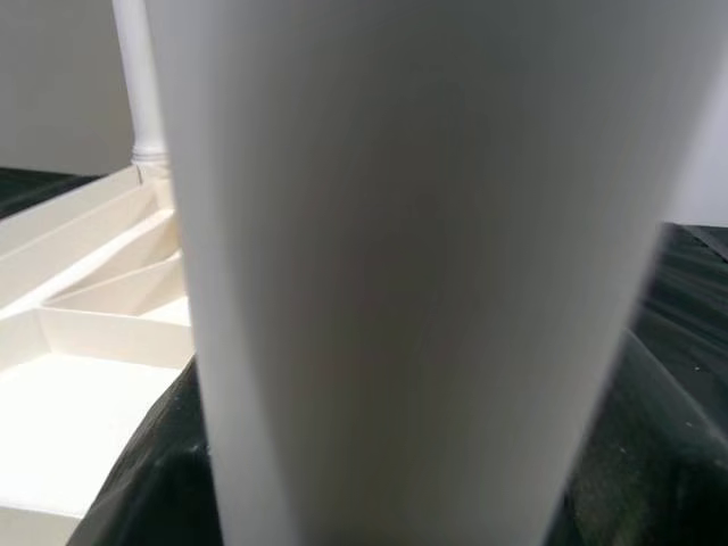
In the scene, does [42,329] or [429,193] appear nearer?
[429,193]

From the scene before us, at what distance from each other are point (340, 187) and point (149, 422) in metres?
0.046

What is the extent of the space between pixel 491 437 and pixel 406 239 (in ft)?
0.103

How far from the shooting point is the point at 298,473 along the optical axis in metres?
0.063

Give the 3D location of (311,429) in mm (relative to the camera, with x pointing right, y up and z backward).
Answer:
(-7, -22, -60)

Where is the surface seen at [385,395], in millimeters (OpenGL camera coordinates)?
(3, -16, -58)

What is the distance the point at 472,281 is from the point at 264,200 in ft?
0.084

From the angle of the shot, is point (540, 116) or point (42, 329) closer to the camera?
point (540, 116)

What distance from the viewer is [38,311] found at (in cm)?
28.7

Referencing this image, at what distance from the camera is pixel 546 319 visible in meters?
0.058

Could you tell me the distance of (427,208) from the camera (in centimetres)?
5.0

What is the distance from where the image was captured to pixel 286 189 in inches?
2.01

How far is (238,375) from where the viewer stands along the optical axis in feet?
0.202

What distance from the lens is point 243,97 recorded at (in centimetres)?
4.7

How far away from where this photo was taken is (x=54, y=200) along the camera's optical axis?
421mm

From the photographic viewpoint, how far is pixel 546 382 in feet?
0.203

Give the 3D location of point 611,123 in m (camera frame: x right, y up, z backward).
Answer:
(0.028, 0.016, -0.052)

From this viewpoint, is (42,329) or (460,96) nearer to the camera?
(460,96)
